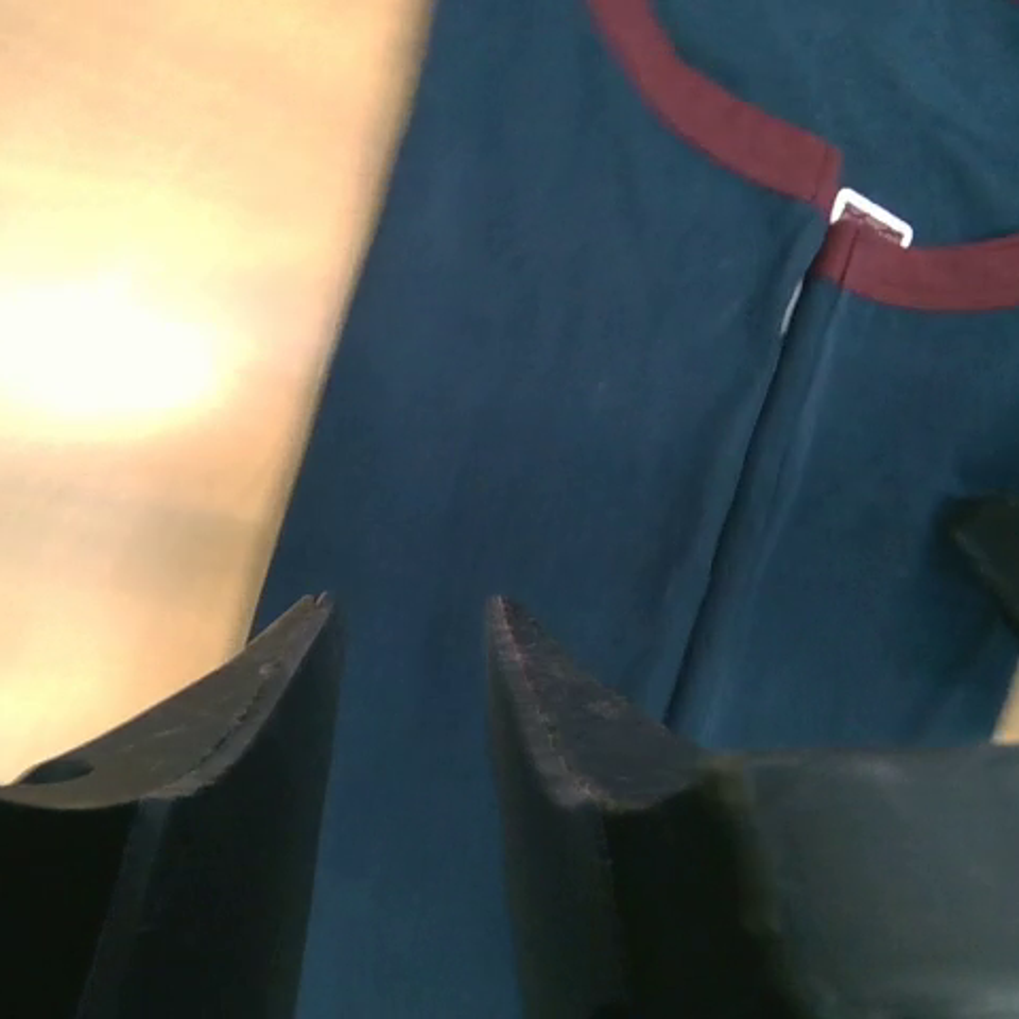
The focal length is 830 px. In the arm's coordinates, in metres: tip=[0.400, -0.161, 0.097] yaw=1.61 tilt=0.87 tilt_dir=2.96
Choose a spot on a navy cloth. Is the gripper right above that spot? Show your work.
Navy cloth: pixel (576, 423)
Where the gripper would land: (351, 568)
Error right in the picture ≈ 0.064 m
Error up in the picture ≈ 0.039 m
Picture right, in the arm's axes = (cos(yaw), sin(yaw)) = (cos(1.61), sin(1.61)) = (-0.039, 0.999)
Picture up, in the arm's axes = (-sin(yaw), cos(yaw)) = (-0.999, -0.039)
Move = error right * picture right + error up * picture up = 0.064 * (-0.039, 0.999) + 0.039 * (-0.999, -0.039) = (-0.041, 0.062) m
Target = tip + move = (0.400, -0.161) + (-0.041, 0.062) = (0.359, -0.099) m
Distance to move = sqrt((-0.041)^2 + 0.062^2) = 0.074 m
Lined up (within 0.02 m)? 0.074 >= 0.02, so no
